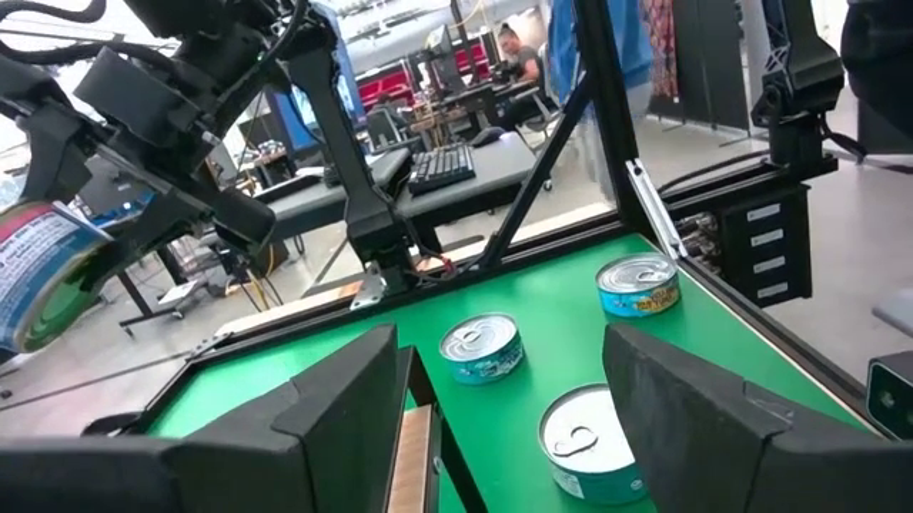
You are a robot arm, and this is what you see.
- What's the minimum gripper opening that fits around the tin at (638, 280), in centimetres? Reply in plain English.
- To grasp the tin at (638, 280), the gripper must open about 7.7 cm.
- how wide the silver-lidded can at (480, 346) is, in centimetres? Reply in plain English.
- The estimated width of the silver-lidded can at (480, 346) is 7.5 cm.
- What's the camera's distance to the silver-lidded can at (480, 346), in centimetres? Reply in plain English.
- The silver-lidded can at (480, 346) lies at roughly 46.7 cm from the camera.
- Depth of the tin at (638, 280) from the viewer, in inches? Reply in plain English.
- In camera coordinates, the tin at (638, 280) has a depth of 18.8 in.
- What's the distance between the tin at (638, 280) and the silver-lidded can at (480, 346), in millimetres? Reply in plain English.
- The tin at (638, 280) and the silver-lidded can at (480, 346) are 178 mm apart.
